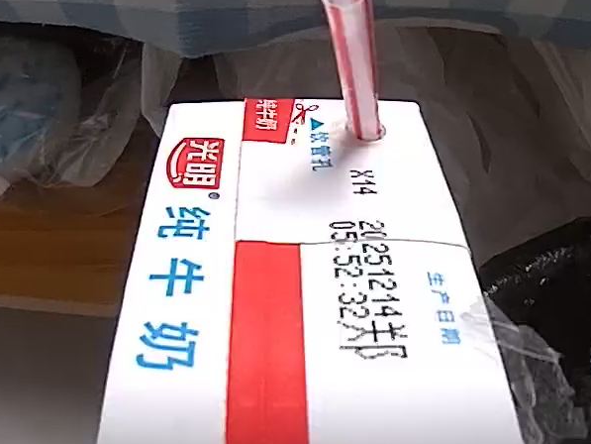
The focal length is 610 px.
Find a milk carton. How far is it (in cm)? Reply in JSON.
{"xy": [307, 440], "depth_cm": 5.3}
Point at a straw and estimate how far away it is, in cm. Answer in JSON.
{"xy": [356, 73], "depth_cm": 7.3}
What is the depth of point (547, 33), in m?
0.135
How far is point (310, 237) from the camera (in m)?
0.069
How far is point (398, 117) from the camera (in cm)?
8.7
